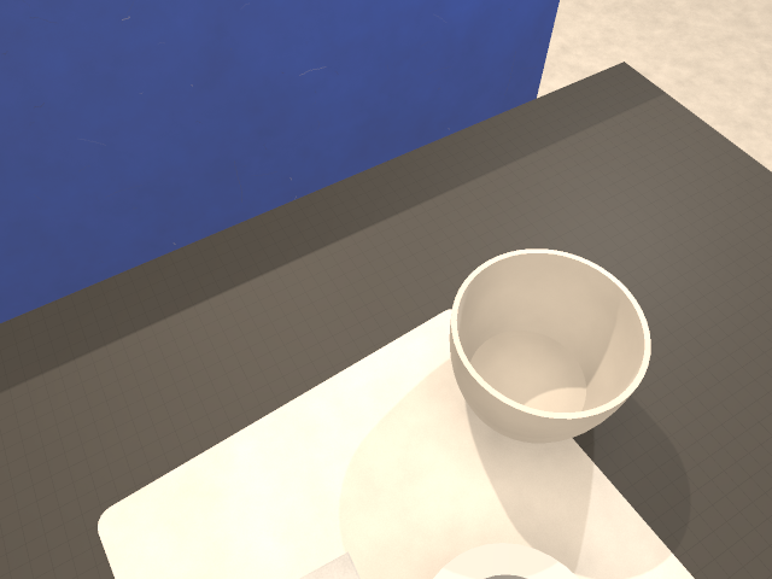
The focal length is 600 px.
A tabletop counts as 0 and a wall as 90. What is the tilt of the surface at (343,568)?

0 degrees

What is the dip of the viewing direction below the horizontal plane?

56 degrees

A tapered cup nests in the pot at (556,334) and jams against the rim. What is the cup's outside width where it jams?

11.5 cm

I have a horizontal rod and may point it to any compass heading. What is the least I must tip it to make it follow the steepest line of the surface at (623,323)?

86 degrees

